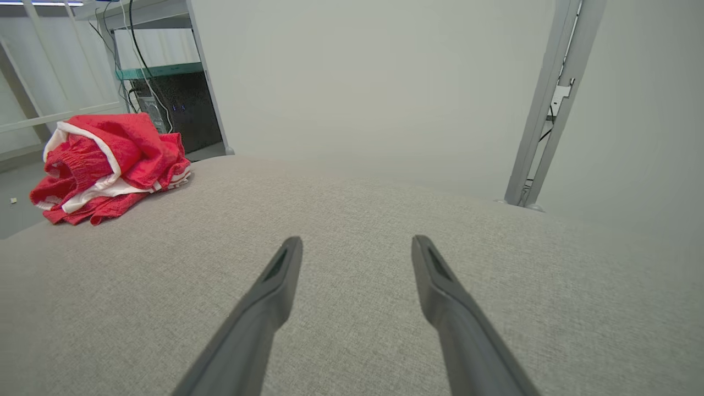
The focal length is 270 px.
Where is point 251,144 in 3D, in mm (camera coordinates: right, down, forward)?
(-361, -268, 975)

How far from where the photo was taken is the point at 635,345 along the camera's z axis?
0.585 feet

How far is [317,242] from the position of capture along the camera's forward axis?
28.4 cm

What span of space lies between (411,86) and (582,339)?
584 millimetres

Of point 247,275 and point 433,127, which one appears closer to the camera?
point 247,275

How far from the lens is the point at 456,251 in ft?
0.88

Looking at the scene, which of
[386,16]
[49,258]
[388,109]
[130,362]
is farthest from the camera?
[388,109]

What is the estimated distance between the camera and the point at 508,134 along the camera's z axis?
1.868 feet

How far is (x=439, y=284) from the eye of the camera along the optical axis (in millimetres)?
80

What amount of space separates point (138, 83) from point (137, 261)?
4.781 ft

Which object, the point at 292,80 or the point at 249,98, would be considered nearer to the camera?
the point at 292,80

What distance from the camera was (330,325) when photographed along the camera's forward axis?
0.20 metres

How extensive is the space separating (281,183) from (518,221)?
1.109 ft

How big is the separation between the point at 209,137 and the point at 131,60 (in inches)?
20.06

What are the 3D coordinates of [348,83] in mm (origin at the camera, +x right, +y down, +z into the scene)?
(-8, -346, 685)

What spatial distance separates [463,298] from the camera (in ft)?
0.25

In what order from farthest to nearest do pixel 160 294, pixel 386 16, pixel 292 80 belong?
1. pixel 292 80
2. pixel 386 16
3. pixel 160 294

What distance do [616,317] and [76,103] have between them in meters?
2.53

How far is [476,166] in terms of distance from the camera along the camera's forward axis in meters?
0.63

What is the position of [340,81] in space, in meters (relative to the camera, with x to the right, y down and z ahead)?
(-0.028, -0.354, 0.694)

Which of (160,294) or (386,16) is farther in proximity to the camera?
(386,16)

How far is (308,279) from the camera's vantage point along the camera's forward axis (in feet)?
0.79

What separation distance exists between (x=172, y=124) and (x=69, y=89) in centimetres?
86.2
